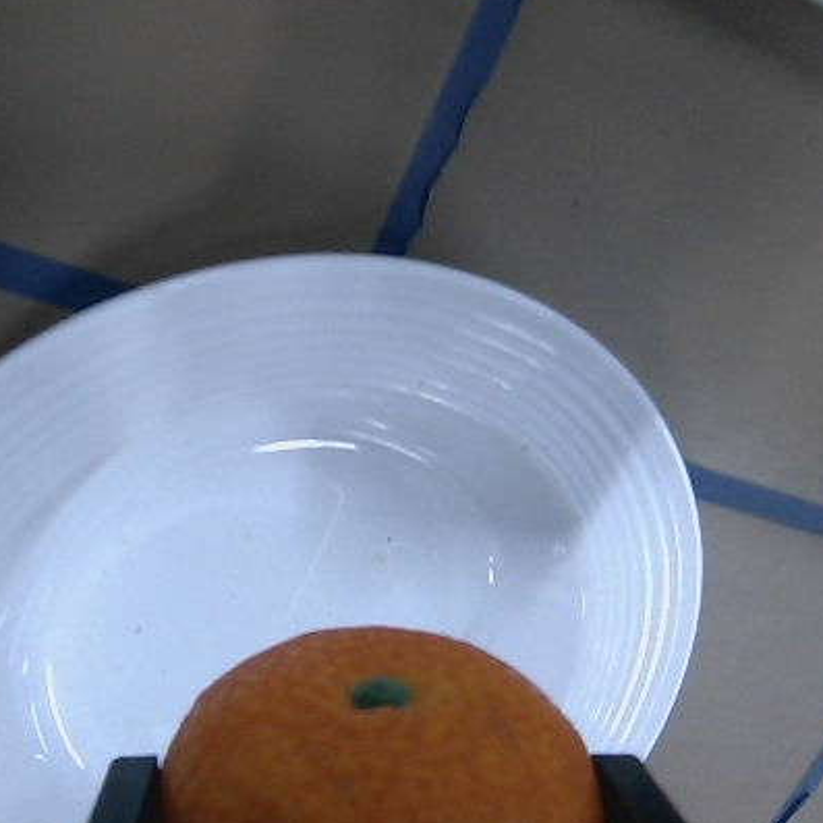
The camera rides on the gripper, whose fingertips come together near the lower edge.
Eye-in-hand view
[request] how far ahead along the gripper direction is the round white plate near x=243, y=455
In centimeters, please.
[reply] 7.3 cm
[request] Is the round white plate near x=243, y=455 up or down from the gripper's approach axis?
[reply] Up
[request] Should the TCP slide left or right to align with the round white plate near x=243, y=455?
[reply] Left
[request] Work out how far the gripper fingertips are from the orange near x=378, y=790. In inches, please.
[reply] 1.2 in
